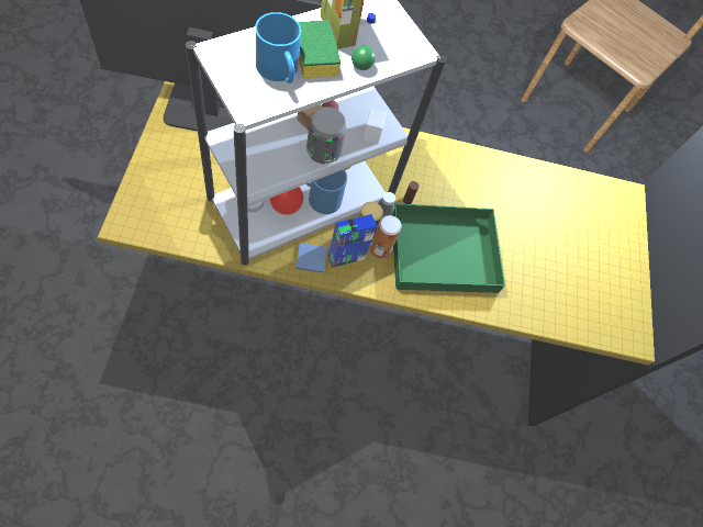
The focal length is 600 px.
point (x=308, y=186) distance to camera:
1.55 metres
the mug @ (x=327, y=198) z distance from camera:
1.45 metres
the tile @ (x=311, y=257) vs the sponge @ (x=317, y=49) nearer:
the sponge
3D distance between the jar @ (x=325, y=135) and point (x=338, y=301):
1.15 metres
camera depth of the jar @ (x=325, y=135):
1.19 metres
